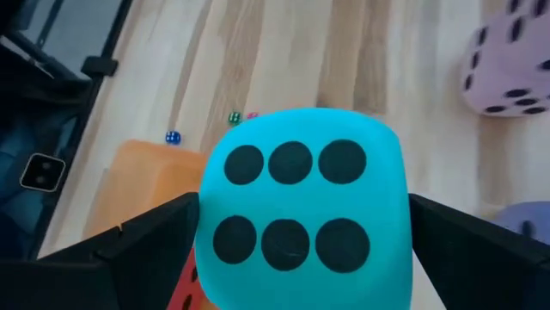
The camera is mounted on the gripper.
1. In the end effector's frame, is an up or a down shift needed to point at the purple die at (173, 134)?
down
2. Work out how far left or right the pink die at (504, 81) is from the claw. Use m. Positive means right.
+0.185
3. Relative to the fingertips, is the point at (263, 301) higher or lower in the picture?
lower
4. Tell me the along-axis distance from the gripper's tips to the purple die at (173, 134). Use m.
0.246
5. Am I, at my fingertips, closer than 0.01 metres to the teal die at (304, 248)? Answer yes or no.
no
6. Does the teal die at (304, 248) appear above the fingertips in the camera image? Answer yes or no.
no
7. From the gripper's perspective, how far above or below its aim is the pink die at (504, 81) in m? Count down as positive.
-0.033
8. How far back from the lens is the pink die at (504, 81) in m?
0.237
